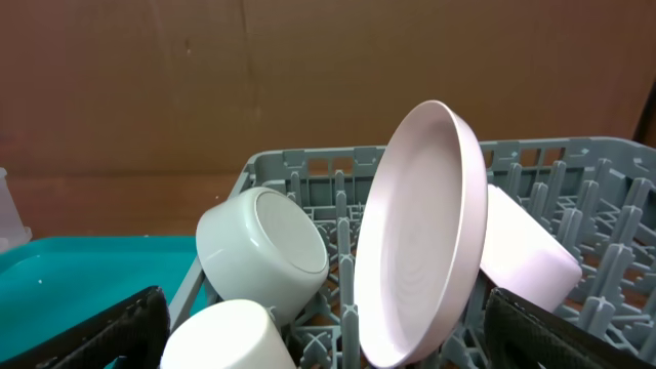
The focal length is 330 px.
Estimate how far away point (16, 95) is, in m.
0.598
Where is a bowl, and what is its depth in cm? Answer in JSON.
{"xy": [265, 246], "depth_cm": 23.0}
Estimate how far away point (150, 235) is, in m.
0.462
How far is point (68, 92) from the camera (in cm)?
59.0
